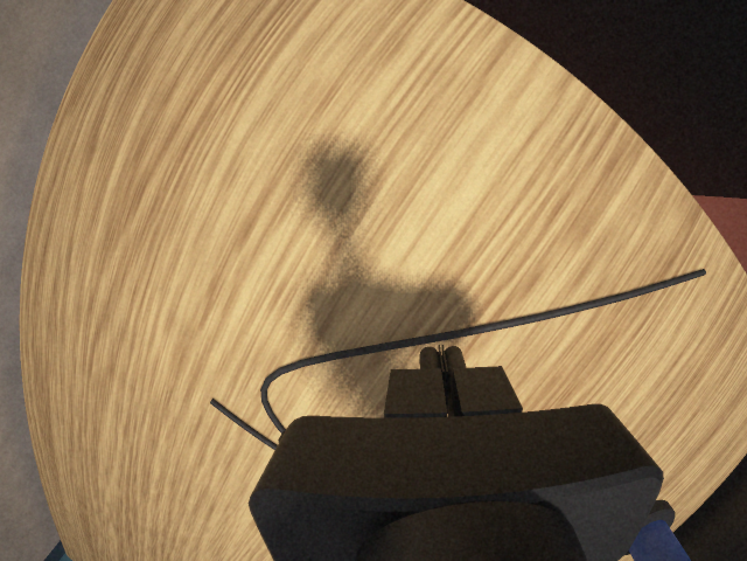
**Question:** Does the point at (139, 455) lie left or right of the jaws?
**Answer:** left

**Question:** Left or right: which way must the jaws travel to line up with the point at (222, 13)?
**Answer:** left

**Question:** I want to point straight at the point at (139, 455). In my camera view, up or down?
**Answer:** down

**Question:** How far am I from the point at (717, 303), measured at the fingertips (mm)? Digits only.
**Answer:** 271

